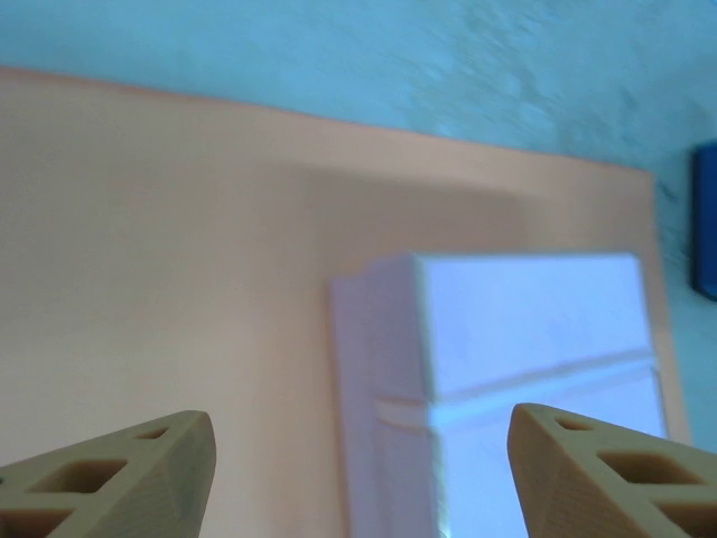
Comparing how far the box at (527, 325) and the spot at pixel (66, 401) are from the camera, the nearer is the spot at pixel (66, 401).
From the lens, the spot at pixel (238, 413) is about 18 centimeters away.
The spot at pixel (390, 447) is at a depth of 17 centimeters.
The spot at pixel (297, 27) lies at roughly 22 centimeters from the camera.
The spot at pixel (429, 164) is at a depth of 25 centimeters.
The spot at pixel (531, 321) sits 18 centimeters from the camera.
